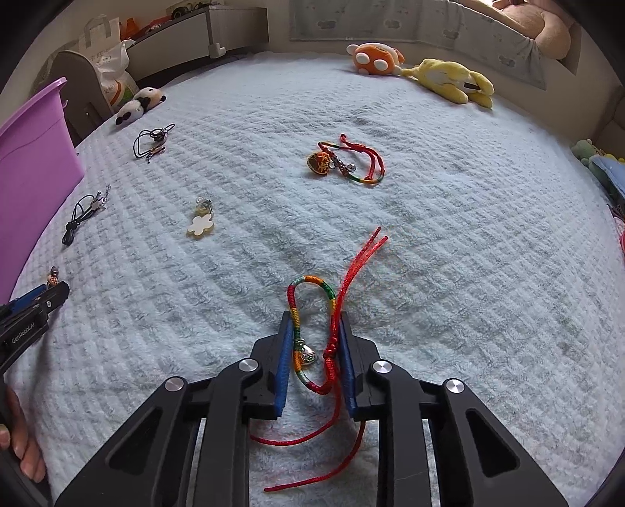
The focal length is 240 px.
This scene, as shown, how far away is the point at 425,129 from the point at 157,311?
1.110ft

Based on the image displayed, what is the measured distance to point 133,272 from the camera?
133mm

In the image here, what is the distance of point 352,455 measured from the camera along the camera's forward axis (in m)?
0.079

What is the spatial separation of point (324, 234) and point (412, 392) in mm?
103

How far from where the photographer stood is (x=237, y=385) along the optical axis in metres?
0.067

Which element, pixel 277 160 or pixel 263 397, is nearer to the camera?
pixel 263 397

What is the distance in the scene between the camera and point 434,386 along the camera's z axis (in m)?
0.070

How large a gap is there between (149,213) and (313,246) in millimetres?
145

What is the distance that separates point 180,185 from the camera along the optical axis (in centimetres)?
18.4

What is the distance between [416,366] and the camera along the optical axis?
0.332ft

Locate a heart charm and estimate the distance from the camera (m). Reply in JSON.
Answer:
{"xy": [318, 163], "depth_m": 0.181}

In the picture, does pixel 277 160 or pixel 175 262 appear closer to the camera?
pixel 175 262

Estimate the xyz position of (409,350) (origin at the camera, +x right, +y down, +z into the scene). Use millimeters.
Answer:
(47, 41, 106)

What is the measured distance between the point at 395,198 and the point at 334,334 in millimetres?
112

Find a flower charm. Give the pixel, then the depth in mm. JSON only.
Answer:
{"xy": [201, 224], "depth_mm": 152}

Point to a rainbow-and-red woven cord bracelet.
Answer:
(313, 281)

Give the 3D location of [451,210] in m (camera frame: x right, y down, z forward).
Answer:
(0.109, -0.044, 0.164)

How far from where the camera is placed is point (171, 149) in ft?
0.746

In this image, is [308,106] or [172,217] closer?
[172,217]

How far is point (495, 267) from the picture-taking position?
0.441 feet
